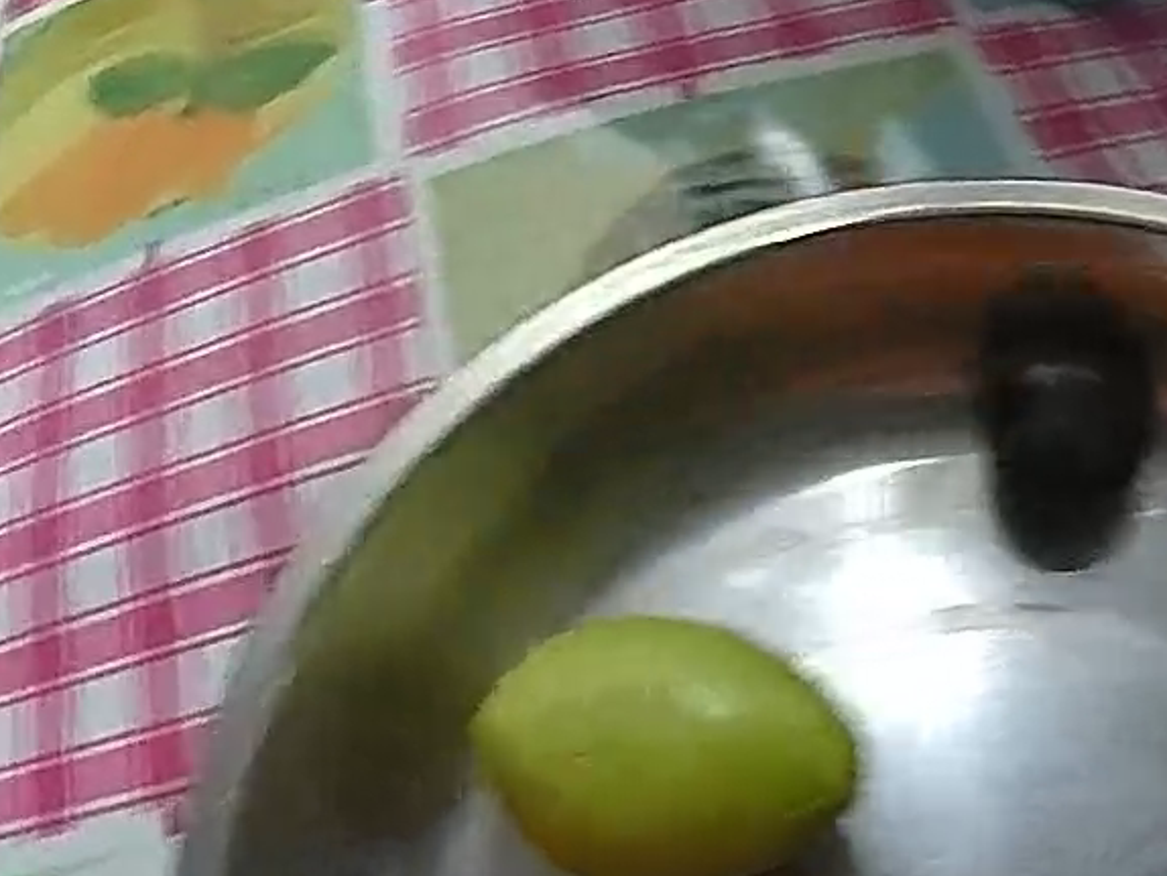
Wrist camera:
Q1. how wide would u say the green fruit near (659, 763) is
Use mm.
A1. 41 millimetres.

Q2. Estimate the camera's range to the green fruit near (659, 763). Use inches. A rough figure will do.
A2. 6 inches.

